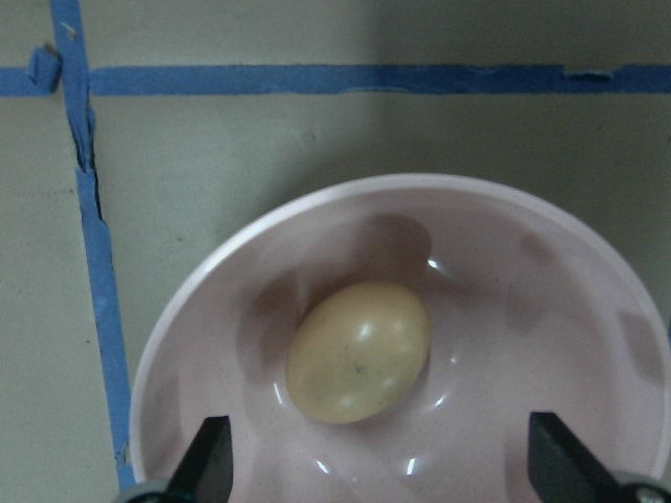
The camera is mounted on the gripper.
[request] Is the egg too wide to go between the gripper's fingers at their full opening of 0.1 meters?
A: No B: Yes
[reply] A
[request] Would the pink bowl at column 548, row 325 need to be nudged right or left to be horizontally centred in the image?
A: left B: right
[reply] A
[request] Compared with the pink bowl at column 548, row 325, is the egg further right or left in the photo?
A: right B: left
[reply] B
